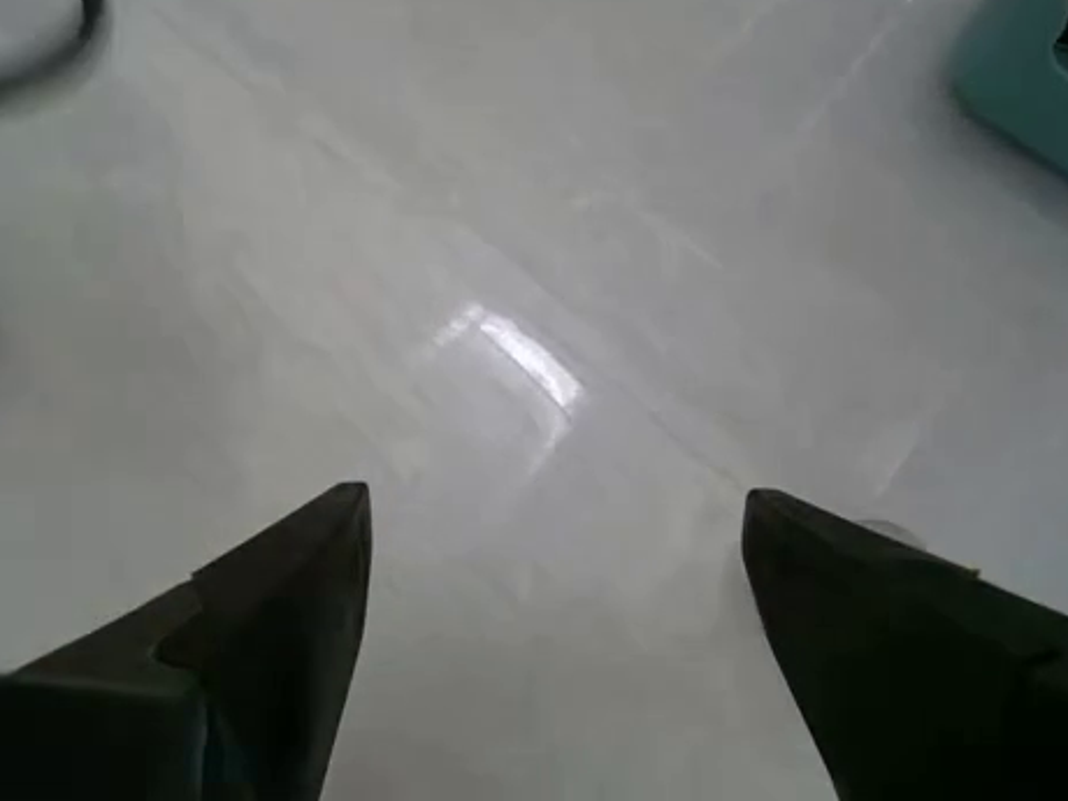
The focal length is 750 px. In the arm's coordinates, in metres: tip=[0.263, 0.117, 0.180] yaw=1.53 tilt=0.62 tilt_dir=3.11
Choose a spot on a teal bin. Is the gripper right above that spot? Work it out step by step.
Teal bin: at (1066, 100)
Spot straight below the gripper: (522, 558)
Gap right in the image: about 0.214 m
Gap up in the image: about 0.175 m
Image right, in the arm's axes = (cos(yaw), sin(yaw)) = (cos(1.53), sin(1.53)) = (0.041, 0.999)
Image up, in the arm's axes = (-sin(yaw), cos(yaw)) = (-0.999, 0.041)
Move = gap right * image right + gap up * image up = 0.214 * (0.041, 0.999) + 0.175 * (-0.999, 0.041) = (-0.166, 0.221) m
Target = tip + move = (0.263, 0.117) + (-0.166, 0.221) = (0.097, 0.338) m
Length of the move = sqrt((-0.166)^2 + 0.221^2) = 0.276 m
Lined up (within 0.02 m)? 0.276 >= 0.02, so no
